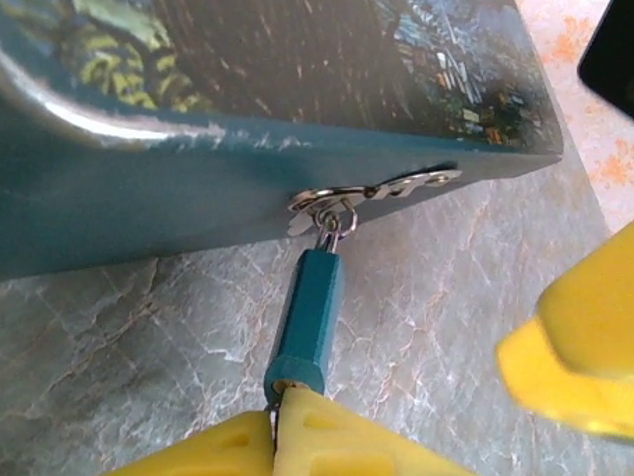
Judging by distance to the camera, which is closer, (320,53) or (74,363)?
(320,53)

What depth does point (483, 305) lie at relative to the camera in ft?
0.923

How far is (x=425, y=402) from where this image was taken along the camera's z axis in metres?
0.211

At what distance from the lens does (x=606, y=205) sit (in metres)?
0.610

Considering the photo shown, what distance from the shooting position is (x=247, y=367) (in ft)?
0.479

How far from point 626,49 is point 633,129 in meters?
0.487

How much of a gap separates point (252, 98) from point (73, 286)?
73mm

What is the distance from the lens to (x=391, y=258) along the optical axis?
22.3 centimetres

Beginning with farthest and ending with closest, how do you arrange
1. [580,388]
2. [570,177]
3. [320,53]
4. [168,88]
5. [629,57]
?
[570,177], [629,57], [580,388], [320,53], [168,88]

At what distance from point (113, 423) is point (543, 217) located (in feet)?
1.216

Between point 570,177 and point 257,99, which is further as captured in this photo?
point 570,177

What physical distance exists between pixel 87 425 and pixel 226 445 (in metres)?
0.046

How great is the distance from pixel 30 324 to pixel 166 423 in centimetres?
3.8

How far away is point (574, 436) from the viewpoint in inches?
12.92

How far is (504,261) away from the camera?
0.324 m

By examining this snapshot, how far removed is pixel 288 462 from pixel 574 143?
61.6 centimetres

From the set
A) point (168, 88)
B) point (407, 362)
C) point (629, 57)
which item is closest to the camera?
point (168, 88)

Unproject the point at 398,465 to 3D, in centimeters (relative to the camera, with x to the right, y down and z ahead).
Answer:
(1.0, 2.9, 7.1)

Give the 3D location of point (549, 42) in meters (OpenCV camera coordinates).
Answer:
(0.256, -0.217, 0.624)

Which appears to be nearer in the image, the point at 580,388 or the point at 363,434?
the point at 363,434

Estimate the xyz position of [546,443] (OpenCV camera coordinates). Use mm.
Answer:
(116, 104, 292)

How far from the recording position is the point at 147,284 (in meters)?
0.128

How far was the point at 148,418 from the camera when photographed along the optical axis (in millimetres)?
119
